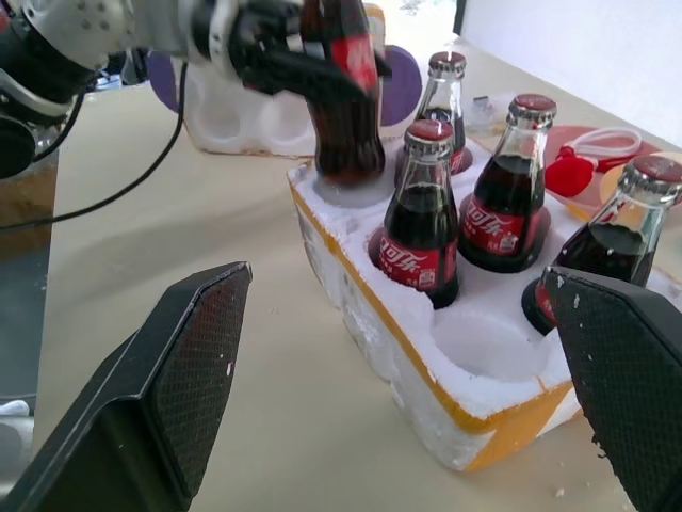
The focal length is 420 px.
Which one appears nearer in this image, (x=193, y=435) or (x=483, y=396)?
(x=193, y=435)

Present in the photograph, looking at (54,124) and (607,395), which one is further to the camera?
(54,124)

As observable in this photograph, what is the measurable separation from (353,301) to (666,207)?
193mm

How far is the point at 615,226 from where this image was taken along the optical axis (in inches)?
9.10

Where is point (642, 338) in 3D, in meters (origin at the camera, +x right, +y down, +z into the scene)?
(0.049, 0.013, 0.067)

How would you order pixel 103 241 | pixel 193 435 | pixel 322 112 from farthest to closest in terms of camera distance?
pixel 103 241
pixel 322 112
pixel 193 435

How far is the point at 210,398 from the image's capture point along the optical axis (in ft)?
0.245

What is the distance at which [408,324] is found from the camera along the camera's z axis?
0.245m

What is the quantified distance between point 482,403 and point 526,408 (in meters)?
0.025

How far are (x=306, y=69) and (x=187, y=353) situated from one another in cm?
24.3

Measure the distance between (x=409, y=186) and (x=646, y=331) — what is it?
7.54 inches

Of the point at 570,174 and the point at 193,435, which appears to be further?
the point at 570,174

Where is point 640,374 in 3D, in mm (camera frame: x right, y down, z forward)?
(49, 19, 67)

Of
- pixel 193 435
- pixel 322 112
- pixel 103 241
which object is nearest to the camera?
pixel 193 435

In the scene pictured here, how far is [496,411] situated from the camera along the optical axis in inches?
8.02

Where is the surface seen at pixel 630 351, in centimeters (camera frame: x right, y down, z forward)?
(4.9, 1.6, 7.0)

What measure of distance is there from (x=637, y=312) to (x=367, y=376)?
0.894ft

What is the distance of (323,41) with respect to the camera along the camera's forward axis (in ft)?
0.851

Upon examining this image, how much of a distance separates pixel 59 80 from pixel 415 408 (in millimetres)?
339

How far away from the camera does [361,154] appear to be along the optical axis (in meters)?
0.319

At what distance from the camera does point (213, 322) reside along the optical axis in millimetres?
77

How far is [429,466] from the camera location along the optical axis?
27.6 cm

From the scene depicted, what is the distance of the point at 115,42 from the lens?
29.1 centimetres
